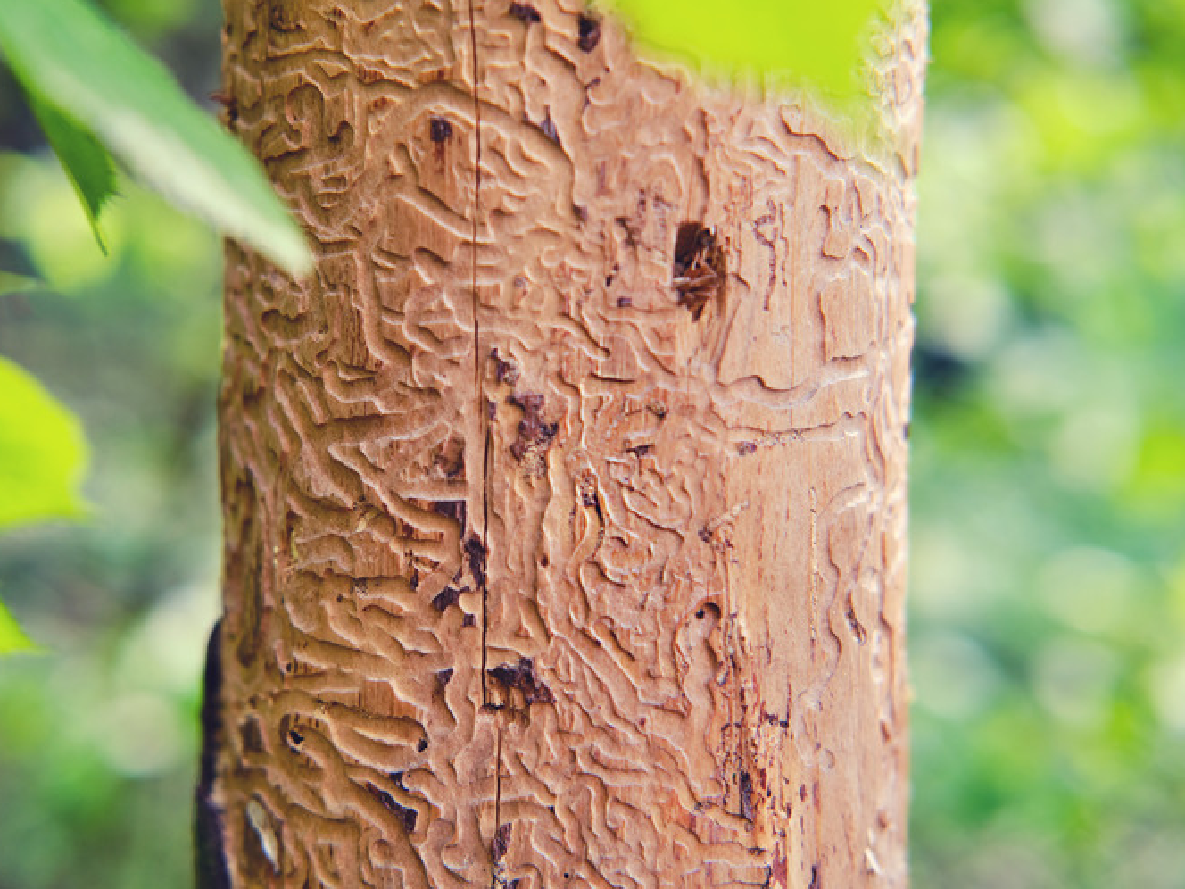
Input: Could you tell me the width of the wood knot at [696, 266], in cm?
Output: 1.2 centimeters.
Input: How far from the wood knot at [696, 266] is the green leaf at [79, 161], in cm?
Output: 13.9 centimeters.
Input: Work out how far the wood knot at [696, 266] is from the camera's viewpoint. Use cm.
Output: 31.3 centimeters.
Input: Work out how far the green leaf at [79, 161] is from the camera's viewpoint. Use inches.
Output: 9.5 inches.
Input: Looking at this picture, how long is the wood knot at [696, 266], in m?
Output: 0.022 meters.
